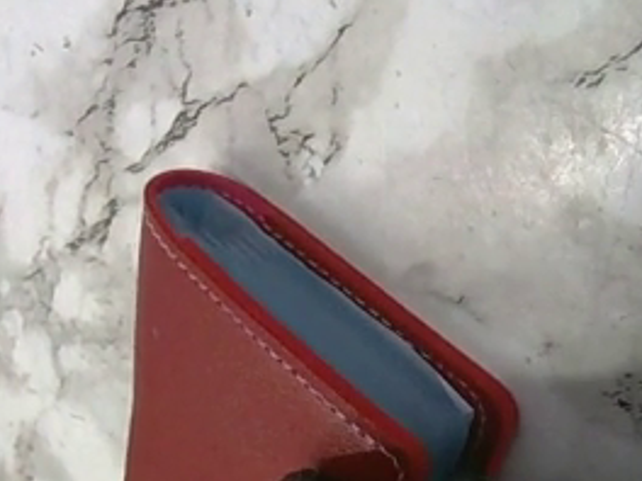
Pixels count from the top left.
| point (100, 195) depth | 0.218 m. |
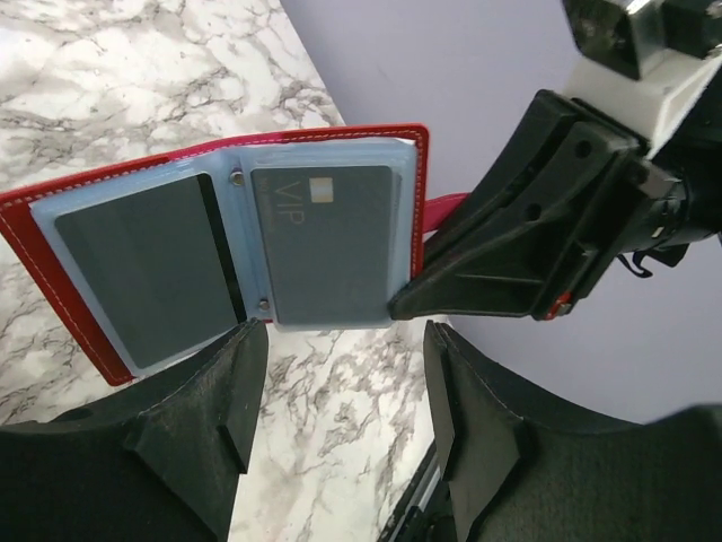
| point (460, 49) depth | 0.568 m. |
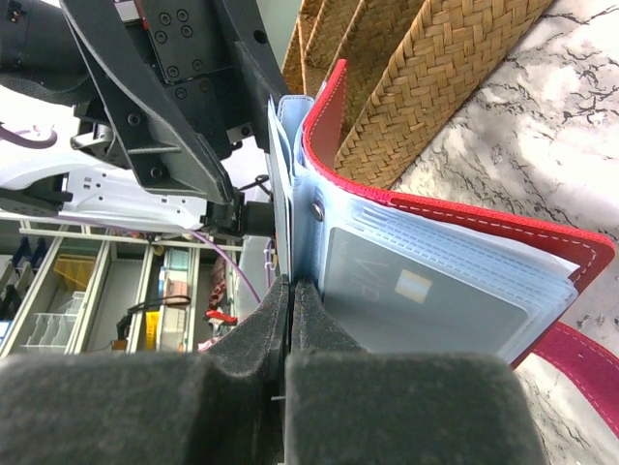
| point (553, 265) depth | 0.095 m. |
